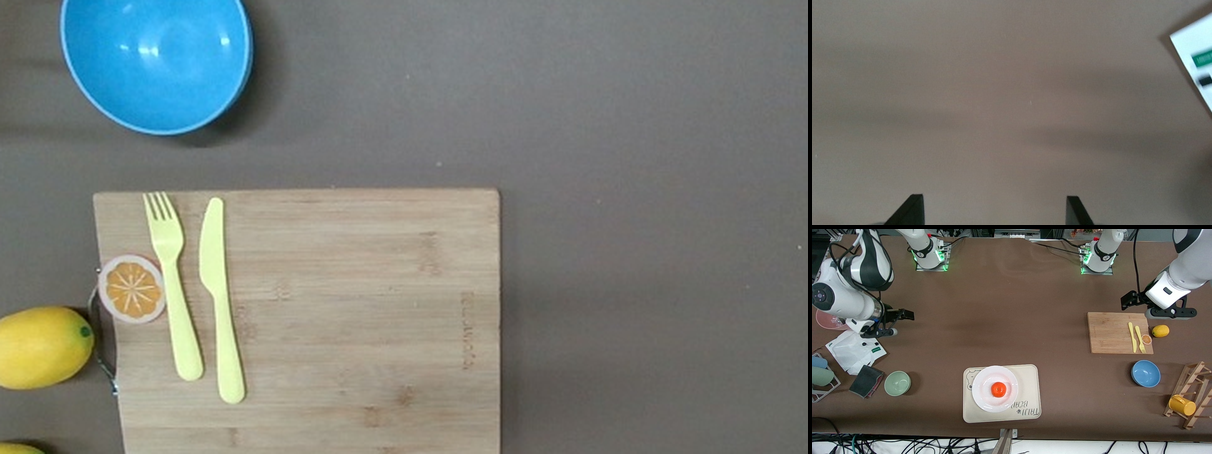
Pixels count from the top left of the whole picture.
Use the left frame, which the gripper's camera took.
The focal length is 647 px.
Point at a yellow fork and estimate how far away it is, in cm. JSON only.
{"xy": [174, 280], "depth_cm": 52.5}
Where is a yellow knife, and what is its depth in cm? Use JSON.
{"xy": [223, 296], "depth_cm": 53.0}
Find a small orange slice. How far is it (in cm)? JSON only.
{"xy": [132, 290], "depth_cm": 52.7}
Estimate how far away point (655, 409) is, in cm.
56.3
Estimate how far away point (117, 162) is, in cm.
52.3
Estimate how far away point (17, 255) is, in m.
0.54
